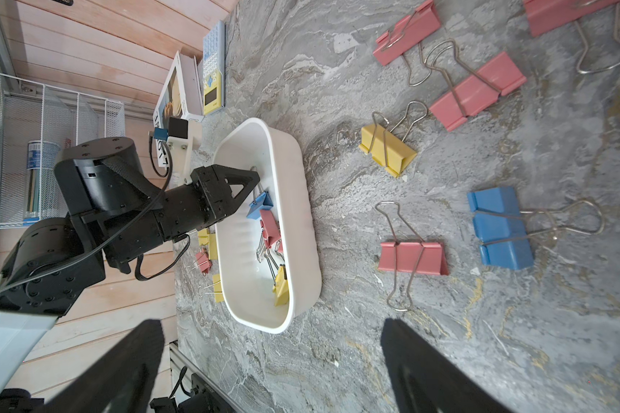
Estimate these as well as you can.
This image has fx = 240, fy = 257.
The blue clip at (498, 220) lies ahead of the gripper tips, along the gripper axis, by 79 millimeters.
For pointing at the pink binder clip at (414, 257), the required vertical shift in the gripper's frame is down.
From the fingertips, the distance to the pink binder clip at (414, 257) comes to 167 millimeters.
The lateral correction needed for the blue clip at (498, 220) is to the right.
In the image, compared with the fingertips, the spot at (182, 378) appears lower.
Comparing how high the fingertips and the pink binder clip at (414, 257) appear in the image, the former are lower.
